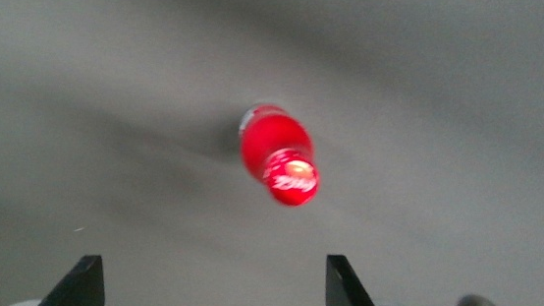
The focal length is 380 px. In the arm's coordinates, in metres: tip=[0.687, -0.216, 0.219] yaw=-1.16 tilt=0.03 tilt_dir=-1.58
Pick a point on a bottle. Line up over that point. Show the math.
Bottle: pixel (276, 145)
Spot straight below the gripper: (219, 154)
Gap right in the image: about 0.038 m
Gap up in the image: about 0.034 m
Image right, in the arm's axes = (cos(yaw), sin(yaw)) = (cos(-1.16), sin(-1.16)) = (0.399, -0.917)
Image up, in the arm's axes = (-sin(yaw), cos(yaw)) = (0.917, 0.399)
Move = gap right * image right + gap up * image up = 0.038 * (0.399, -0.917) + 0.034 * (0.917, 0.399) = (0.046, -0.021) m
New position = tip + move = (0.687, -0.216) + (0.046, -0.021) = (0.733, -0.237) m
Distance to move = sqrt(0.046^2 + (-0.021)^2) = 0.051 m
Lined up before the move (within 0.02 m)? 0.051 >= 0.02, so no
